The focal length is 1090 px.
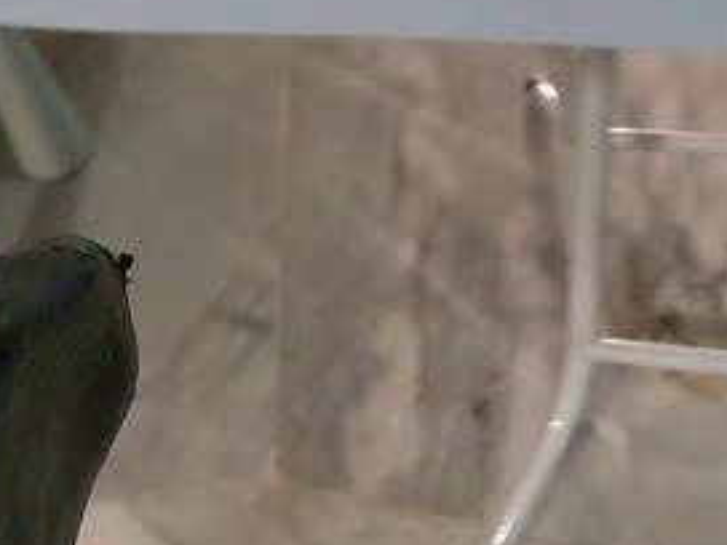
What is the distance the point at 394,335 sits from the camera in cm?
104.5

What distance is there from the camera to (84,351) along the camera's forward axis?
9.0 centimetres

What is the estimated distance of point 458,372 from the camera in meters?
1.004

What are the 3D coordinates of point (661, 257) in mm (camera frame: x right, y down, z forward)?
(278, -14, 998)

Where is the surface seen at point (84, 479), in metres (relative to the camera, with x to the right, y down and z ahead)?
(-0.023, 0.017, 0.093)

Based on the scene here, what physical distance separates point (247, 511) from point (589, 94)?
46.4 cm

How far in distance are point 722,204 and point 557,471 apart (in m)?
0.318

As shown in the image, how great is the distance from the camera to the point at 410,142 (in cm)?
119.9

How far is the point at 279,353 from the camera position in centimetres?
105.5

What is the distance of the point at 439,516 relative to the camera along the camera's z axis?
91.6cm

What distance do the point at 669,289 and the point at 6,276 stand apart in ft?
3.086

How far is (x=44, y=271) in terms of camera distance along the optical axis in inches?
3.41

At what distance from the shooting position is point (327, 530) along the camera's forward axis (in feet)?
2.996

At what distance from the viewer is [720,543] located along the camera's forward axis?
84.6cm

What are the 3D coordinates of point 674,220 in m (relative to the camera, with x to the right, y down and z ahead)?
(0.298, -0.050, 1.021)
